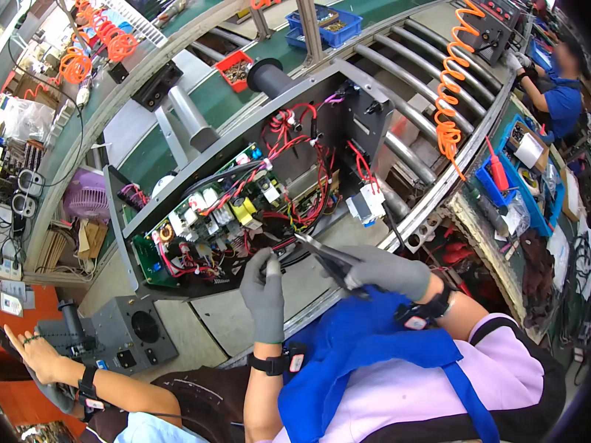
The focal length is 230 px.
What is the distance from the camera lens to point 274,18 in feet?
2.51

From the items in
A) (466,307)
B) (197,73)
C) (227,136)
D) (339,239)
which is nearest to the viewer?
(227,136)

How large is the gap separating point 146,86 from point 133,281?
35.80 inches

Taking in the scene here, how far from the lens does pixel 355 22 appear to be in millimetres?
660

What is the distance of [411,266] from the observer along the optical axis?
11.02 inches

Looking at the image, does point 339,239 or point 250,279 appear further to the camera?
point 339,239

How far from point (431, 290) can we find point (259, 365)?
29.0 cm

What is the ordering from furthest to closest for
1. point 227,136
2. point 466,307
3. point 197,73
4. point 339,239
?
1. point 197,73
2. point 339,239
3. point 466,307
4. point 227,136

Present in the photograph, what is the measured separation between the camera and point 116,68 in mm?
278

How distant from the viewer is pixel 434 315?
0.28 m

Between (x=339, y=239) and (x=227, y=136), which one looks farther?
(x=339, y=239)

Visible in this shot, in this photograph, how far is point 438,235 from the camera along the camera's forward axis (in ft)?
2.74

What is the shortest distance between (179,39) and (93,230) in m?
0.82

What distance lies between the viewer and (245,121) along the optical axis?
0.23 metres

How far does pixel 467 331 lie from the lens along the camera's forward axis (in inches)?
10.18

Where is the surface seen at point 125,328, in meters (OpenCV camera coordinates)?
(-0.487, 0.324, 0.471)

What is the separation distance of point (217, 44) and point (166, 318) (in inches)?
61.72

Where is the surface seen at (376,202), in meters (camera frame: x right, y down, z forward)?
(0.168, -0.039, 0.452)

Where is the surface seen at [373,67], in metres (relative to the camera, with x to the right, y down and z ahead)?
(0.536, -1.004, 1.182)

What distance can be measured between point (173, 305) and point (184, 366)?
0.757 ft

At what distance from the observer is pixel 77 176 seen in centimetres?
44.1

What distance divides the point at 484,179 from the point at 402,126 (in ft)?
1.32
